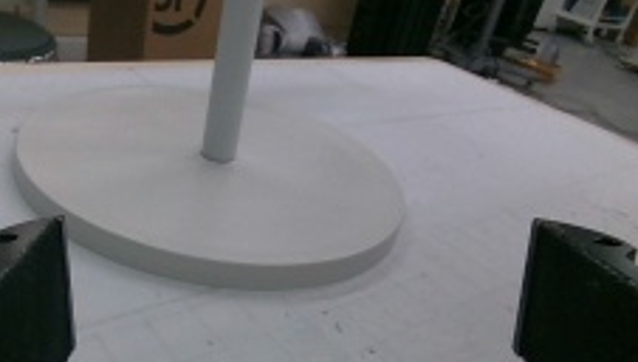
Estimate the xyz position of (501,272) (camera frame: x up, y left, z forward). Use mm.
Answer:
(-47, -90, 320)

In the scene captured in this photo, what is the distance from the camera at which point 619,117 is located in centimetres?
331.7

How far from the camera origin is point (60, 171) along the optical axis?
10.87 inches

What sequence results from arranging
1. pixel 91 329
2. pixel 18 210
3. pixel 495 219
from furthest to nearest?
pixel 495 219 > pixel 18 210 > pixel 91 329

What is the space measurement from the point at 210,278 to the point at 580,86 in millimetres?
3896

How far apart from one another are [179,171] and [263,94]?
7.28 inches

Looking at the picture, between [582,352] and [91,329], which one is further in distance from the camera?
[91,329]

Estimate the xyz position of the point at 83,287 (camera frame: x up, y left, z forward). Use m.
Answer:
(-0.041, 0.091, 0.225)

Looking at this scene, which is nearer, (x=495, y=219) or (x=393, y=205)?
(x=393, y=205)

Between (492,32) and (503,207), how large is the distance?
351.9 centimetres

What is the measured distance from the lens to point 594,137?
0.597 meters

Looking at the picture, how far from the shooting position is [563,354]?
10.0cm

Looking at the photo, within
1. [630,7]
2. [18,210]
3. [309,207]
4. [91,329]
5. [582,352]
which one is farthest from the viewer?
[630,7]

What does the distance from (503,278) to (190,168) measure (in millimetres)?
167

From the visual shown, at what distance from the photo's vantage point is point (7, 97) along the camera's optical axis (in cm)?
35.9

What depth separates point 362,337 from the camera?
24.3cm

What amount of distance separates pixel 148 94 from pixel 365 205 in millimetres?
163

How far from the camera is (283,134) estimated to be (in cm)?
38.6

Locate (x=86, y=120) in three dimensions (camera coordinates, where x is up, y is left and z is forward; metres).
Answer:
(0.034, 0.130, 0.332)

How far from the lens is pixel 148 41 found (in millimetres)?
1739

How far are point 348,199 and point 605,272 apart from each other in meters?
0.237

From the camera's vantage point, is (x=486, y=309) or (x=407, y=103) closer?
(x=486, y=309)

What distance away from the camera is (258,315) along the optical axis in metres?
0.238
